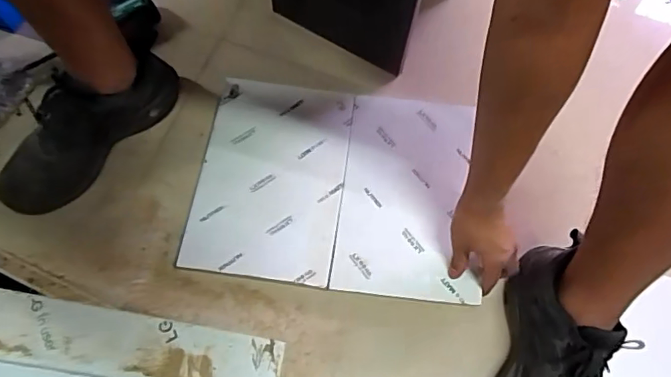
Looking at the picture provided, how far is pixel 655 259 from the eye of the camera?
18.91 inches

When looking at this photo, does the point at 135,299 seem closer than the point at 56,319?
No

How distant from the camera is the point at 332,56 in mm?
819

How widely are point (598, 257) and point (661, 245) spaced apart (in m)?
0.071

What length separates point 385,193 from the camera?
0.720m

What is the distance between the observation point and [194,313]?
0.671 metres

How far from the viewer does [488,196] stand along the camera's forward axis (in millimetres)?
558

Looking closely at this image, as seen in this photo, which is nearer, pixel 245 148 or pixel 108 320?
pixel 108 320

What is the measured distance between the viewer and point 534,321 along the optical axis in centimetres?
61.0

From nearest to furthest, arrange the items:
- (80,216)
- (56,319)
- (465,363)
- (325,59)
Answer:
(56,319)
(465,363)
(80,216)
(325,59)

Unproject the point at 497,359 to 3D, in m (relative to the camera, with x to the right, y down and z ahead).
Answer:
(0.208, 0.220, 0.658)

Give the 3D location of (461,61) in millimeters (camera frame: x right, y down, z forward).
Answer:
(217, -219, 880)

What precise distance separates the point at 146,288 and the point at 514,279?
0.482 m

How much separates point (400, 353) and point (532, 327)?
168mm

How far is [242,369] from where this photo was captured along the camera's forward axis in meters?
0.449

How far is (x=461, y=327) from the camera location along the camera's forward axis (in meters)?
0.673

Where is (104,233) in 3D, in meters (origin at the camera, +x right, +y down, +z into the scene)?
(-0.324, 0.063, 0.716)

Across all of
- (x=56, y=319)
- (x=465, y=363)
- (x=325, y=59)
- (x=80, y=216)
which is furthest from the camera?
(x=325, y=59)

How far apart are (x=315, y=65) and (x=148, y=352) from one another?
1.705 ft

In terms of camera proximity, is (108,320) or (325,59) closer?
(108,320)

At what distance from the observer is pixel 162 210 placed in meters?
0.730

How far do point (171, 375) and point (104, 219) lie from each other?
1.158 feet

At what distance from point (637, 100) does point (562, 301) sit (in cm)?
25.0
